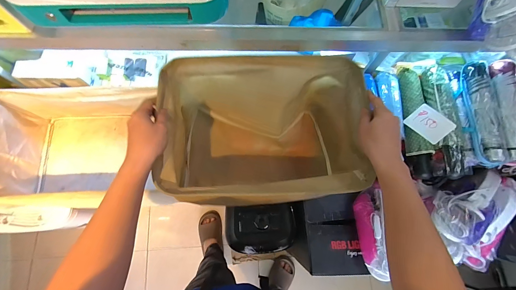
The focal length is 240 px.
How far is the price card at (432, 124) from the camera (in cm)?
57.8
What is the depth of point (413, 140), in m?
0.585
